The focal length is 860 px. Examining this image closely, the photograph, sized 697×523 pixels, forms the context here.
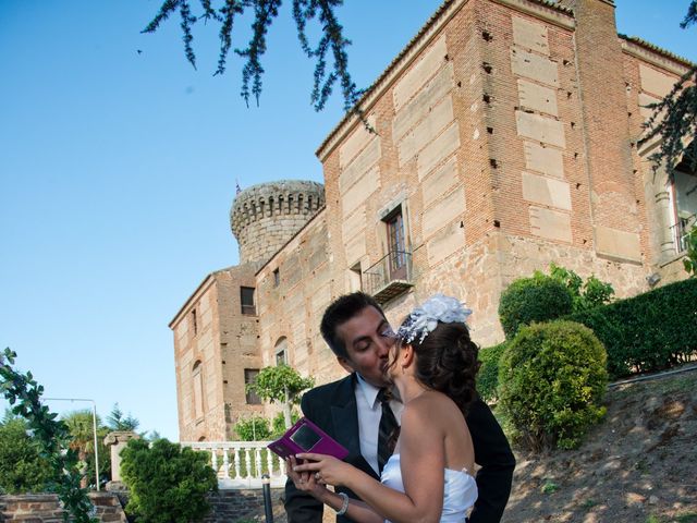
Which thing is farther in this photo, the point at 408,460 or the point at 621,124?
the point at 621,124

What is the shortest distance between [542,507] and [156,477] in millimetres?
7542

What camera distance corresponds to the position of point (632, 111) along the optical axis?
2022 cm

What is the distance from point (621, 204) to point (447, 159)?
4029 mm

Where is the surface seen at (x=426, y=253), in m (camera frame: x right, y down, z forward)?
(1.77, -0.19, 19.50)

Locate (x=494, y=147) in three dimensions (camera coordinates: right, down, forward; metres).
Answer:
(3.05, -2.37, 17.83)

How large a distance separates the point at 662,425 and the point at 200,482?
27.9ft

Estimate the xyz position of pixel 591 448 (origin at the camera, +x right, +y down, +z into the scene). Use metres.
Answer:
(2.88, 2.21, 10.14)

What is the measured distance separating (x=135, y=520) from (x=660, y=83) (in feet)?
52.1

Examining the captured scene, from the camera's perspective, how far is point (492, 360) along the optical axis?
46.0 feet

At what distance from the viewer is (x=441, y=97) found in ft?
63.5

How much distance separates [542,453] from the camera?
1065cm

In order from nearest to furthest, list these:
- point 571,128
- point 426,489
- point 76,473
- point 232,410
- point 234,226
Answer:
point 426,489 → point 76,473 → point 571,128 → point 232,410 → point 234,226

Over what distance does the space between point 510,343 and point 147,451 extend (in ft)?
22.4

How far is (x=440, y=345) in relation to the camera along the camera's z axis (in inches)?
111

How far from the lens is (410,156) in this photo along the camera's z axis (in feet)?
67.3

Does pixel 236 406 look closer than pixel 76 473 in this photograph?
No

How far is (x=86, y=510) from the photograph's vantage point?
5758mm

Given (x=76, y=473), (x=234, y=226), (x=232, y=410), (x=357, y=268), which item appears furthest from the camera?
(x=234, y=226)

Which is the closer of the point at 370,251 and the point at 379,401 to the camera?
the point at 379,401

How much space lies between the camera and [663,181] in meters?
19.5

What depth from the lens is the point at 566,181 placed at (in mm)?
18594

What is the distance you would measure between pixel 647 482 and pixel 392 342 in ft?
20.8
